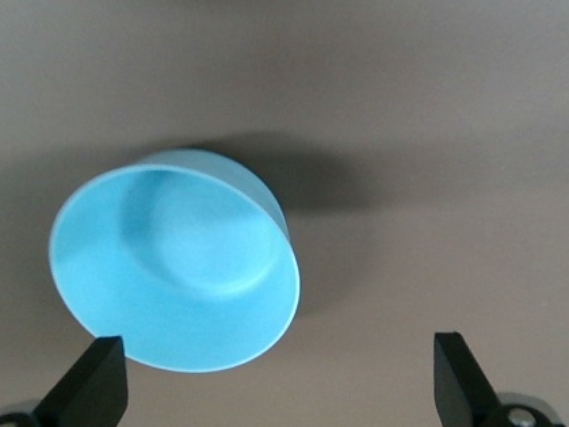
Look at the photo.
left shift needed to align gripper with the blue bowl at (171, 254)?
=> yes
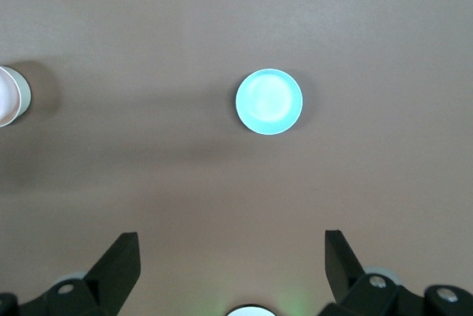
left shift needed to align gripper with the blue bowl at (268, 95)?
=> no
